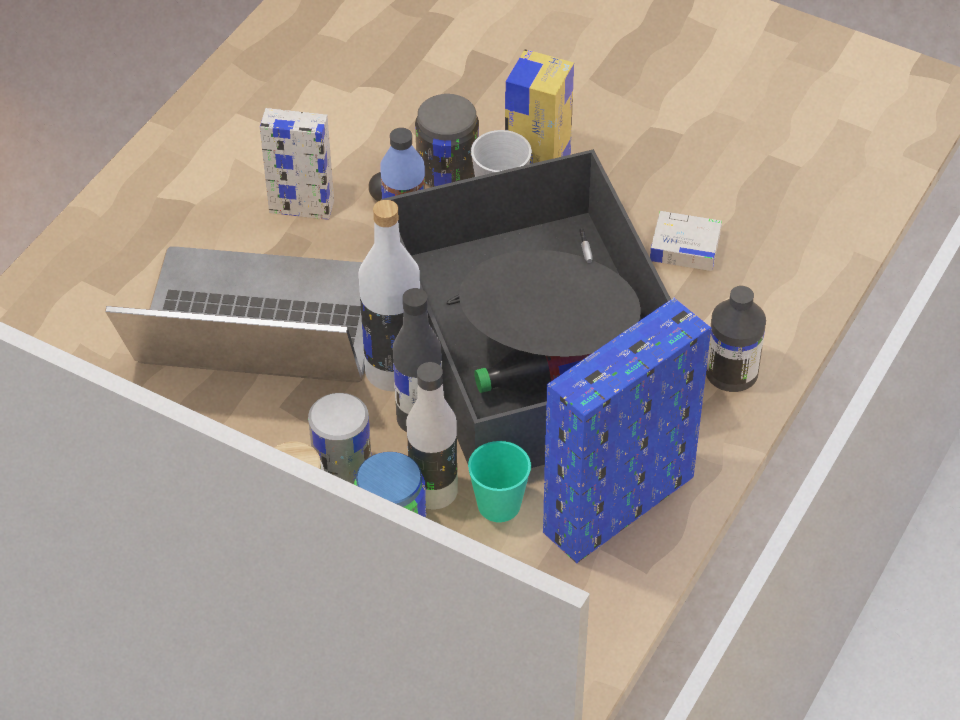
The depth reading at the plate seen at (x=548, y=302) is two hundred seventy-eight centimetres.
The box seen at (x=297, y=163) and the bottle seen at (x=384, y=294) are thirty-five centimetres apart.
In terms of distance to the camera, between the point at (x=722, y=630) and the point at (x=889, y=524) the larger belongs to the point at (x=889, y=524).
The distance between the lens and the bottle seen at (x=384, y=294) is two hundred sixty-seven centimetres.
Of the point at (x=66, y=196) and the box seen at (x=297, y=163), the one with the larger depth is the point at (x=66, y=196).
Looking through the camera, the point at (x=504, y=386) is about two hundred seventy-seven centimetres away.
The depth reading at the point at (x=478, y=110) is three hundred fifteen centimetres.
